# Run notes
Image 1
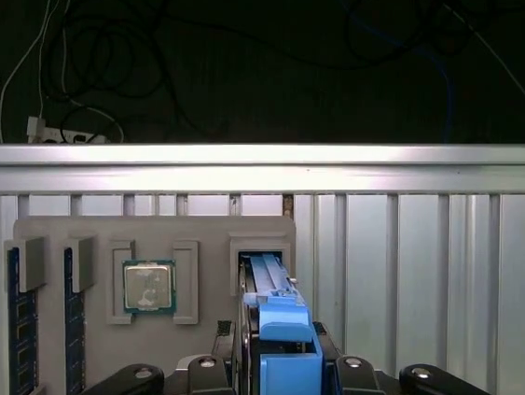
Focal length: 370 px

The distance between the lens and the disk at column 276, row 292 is 15.2 cm.
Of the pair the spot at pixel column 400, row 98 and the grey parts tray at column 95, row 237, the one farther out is the spot at pixel column 400, row 98.
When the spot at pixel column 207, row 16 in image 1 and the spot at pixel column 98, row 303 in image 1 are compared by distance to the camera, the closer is the spot at pixel column 98, row 303 in image 1.
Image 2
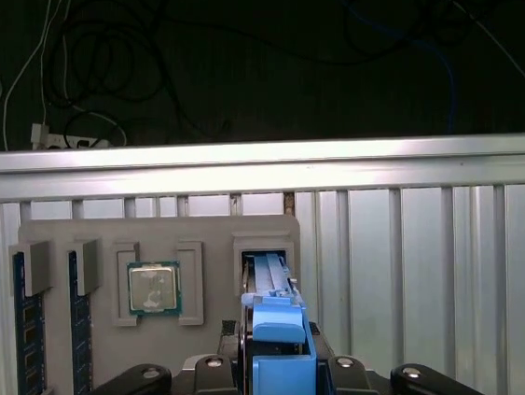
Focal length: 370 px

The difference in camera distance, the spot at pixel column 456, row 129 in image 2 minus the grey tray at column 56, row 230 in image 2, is 86.1 cm.
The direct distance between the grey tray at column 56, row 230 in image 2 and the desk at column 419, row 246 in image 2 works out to 27.1 cm.
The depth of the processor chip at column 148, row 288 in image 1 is 25.6 cm.
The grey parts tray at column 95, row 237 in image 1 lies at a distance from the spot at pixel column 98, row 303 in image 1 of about 5.0 cm.
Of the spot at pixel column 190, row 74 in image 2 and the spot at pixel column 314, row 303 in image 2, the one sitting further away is the spot at pixel column 190, row 74 in image 2.
